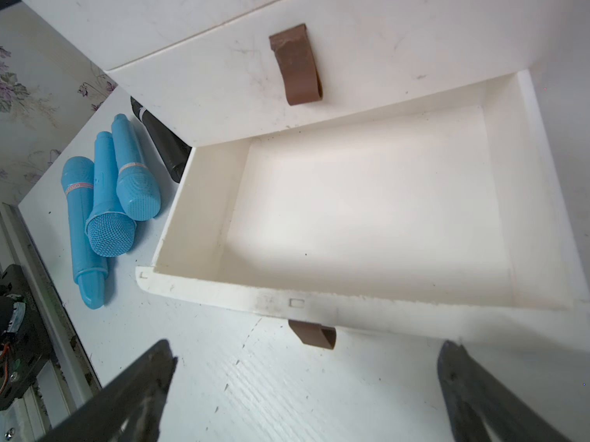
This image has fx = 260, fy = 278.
(1) Gripper-frame vertical error to the drawer at pixel (409, 37)?
Solution: Up: 10.0cm
(2) how far is the drawer at pixel (409, 37) in front of gripper along the direction its pointing
Solution: 9.4cm
(3) In this wrist-cam shot, is the drawer at pixel (409, 37) on the left or the right side of the fingers?
Solution: Right
